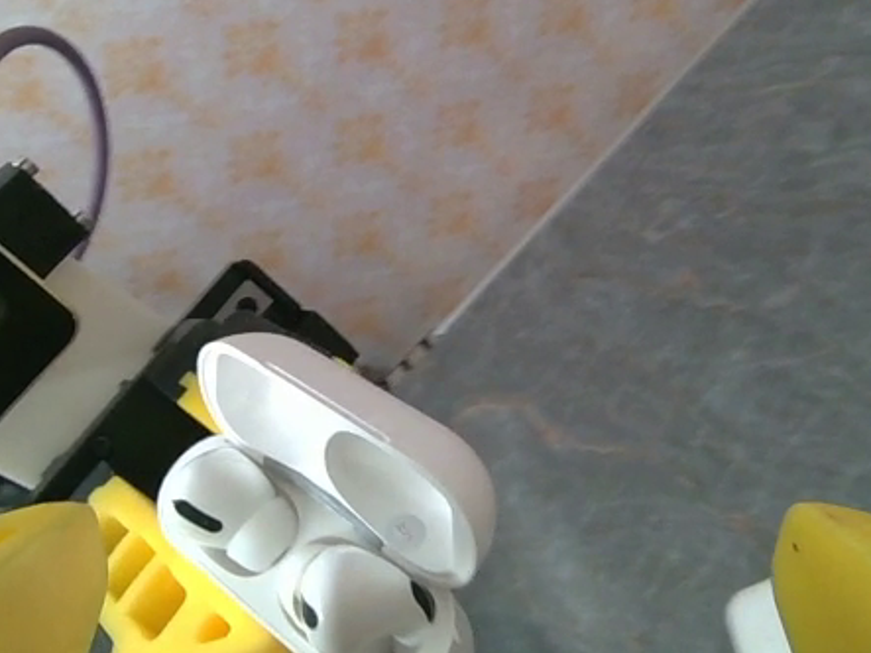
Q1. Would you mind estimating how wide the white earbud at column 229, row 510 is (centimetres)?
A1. 2.0 centimetres

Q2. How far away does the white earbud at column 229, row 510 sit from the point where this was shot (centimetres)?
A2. 12.1 centimetres

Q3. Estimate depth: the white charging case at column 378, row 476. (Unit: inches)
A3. 4.4 inches

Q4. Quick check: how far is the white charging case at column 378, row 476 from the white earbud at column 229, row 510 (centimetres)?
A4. 2.6 centimetres

